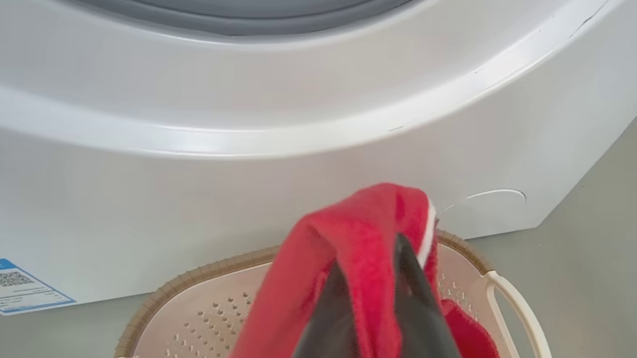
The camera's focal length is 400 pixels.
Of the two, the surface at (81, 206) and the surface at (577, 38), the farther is the surface at (81, 206).
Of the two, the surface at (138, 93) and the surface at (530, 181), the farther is the surface at (530, 181).
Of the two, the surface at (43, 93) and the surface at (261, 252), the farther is the surface at (261, 252).
